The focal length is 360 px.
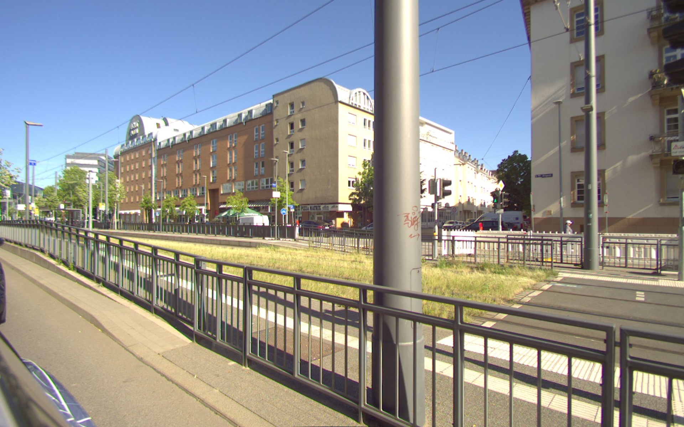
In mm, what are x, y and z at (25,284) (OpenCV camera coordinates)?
(-6949, 1572, 7933)

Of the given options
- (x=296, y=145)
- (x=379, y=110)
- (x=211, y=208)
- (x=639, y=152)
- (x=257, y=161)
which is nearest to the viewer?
(x=379, y=110)

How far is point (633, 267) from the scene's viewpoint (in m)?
11.8

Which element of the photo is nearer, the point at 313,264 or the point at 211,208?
the point at 313,264

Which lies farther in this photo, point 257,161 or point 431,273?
point 257,161

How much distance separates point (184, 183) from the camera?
241ft

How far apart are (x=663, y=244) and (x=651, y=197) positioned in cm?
1163

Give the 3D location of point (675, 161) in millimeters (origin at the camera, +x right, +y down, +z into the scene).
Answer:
(17014, -2483, 17844)

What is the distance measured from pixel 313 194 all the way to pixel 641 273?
39.1 meters

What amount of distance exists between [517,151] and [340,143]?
30.3 meters

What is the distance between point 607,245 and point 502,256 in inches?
136

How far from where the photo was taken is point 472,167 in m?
78.6

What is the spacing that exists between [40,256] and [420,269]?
35.8ft

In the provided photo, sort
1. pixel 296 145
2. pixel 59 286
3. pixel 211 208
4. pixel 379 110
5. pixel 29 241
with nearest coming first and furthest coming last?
pixel 379 110
pixel 59 286
pixel 29 241
pixel 296 145
pixel 211 208

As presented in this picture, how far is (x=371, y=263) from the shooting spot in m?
12.1

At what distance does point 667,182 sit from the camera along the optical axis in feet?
59.4

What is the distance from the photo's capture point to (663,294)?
7.20 meters

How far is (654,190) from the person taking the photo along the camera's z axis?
18.4 metres

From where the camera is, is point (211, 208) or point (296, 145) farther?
point (211, 208)

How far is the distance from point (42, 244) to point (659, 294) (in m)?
15.5

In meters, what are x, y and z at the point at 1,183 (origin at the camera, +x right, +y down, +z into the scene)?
(-22.69, -1.91, 24.06)

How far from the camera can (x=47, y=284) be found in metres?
7.34

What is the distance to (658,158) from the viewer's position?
17714mm
